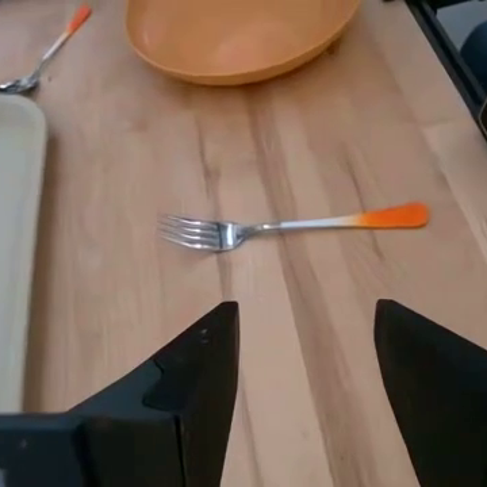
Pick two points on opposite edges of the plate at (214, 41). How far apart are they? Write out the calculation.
Real span ~ 20.1 cm
Edge pixels: (130, 42), (332, 42)
Apparent span = 332 - 130 = 202 px
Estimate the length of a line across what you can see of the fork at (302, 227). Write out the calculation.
Real span ~ 20.8 cm
Edge pixels: (160, 235), (426, 221)
Apparent span = sqrt((426 - 160)**2 + (235 - 221)**2) = 266 px
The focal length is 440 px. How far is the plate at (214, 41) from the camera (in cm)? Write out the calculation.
Depth = focal length * real span / apparent span = 440 * 20.1 / 202 = 43.8 cm
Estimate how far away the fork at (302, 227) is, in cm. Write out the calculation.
Depth = focal length * real span / apparent span = 440 * 20.8 / 266 = 34.4 cm
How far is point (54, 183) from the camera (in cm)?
40.3
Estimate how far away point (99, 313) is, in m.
0.334
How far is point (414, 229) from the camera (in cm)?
32.5
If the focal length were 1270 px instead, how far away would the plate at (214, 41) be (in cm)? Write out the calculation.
Depth = focal length * real span / apparent span = 1270 * 20.1 / 202 = 126.4 cm
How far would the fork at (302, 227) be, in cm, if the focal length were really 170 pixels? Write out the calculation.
Depth = focal length * real span / apparent span = 170 * 20.8 / 266 = 13.3 cm
